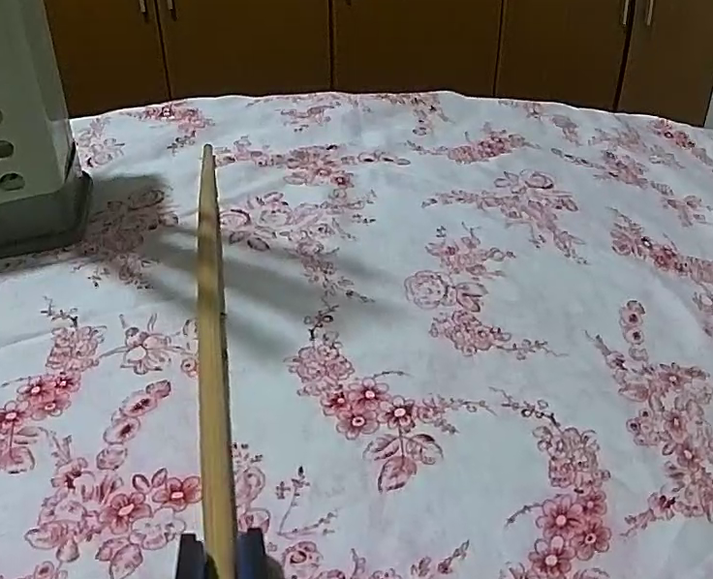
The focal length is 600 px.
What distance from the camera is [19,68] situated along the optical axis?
16.3cm

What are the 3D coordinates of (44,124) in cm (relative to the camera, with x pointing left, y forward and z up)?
(10.2, 18.0, 6.2)

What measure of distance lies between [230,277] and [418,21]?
4.185 ft

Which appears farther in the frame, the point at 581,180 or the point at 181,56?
the point at 181,56

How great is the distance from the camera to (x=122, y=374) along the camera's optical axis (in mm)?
159

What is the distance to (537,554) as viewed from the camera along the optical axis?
126 millimetres

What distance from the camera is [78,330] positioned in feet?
0.564

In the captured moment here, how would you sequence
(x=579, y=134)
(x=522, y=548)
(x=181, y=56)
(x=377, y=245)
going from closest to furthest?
(x=522, y=548), (x=377, y=245), (x=579, y=134), (x=181, y=56)

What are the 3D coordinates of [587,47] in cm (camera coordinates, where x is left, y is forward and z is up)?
(-62.3, 138.5, 64.1)

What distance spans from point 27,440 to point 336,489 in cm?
8.4

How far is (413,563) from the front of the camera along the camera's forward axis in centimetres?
12.3

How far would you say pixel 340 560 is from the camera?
12.2cm

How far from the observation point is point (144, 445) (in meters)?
0.140

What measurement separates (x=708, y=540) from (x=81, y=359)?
0.188 metres

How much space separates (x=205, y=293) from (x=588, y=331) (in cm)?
12.6

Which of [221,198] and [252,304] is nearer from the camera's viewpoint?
[252,304]

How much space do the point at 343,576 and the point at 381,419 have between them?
0.149ft

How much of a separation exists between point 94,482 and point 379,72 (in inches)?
53.38

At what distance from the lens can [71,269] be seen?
19.7 centimetres

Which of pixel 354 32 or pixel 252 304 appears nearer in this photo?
pixel 252 304

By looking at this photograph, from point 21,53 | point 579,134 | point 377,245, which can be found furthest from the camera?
point 579,134

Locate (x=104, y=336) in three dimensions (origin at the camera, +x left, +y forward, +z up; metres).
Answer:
(0.077, 0.171, -0.013)

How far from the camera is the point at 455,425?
155 millimetres
